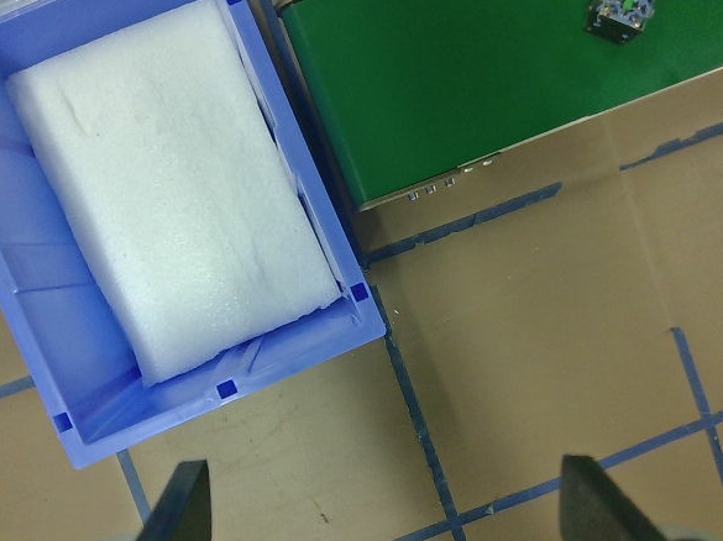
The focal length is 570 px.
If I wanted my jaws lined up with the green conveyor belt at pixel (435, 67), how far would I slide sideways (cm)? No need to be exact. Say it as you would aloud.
right by six centimetres
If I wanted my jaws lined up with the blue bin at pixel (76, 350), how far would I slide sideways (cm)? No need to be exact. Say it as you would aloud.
left by eighteen centimetres
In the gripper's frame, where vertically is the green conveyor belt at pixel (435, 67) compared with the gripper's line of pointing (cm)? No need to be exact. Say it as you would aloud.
up by seventeen centimetres
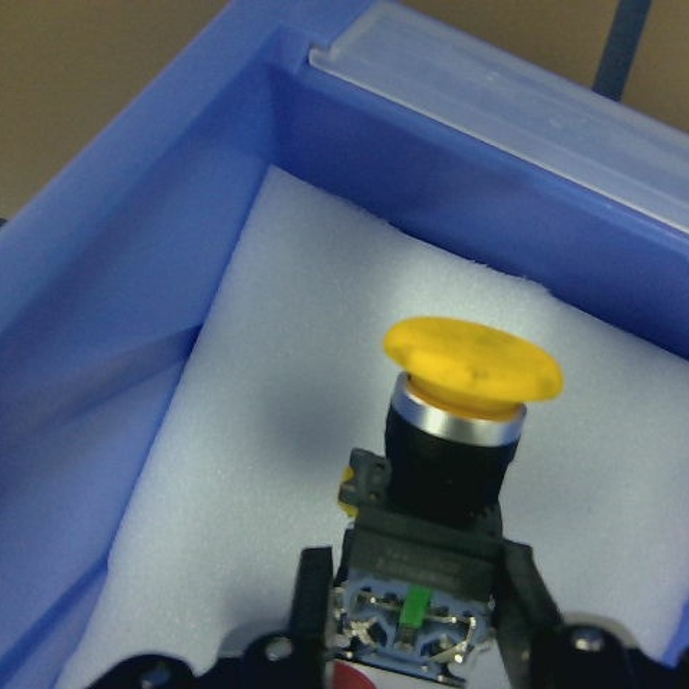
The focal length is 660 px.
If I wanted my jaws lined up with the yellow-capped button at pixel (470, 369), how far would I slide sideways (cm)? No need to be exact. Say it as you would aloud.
right by one centimetre
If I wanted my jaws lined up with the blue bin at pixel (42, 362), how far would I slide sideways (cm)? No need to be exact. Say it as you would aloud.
left by seven centimetres
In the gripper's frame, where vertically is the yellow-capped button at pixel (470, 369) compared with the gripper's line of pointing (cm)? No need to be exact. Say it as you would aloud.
up by five centimetres
